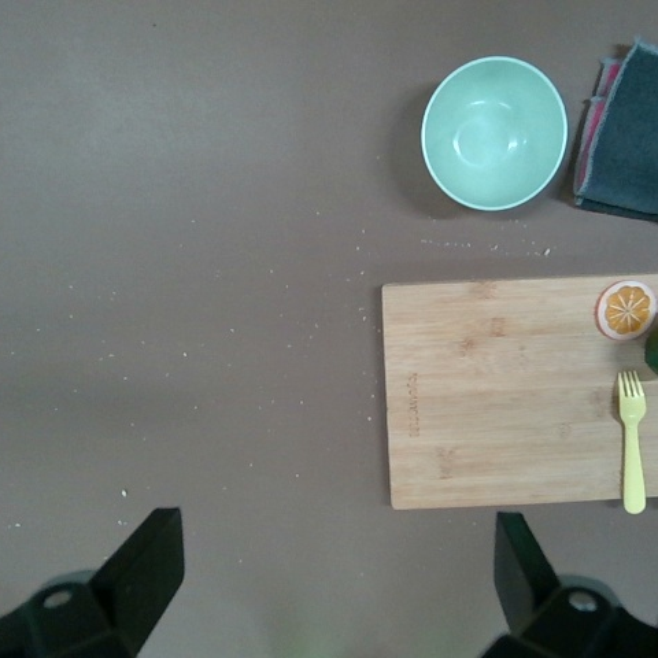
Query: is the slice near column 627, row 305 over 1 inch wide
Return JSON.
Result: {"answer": true}
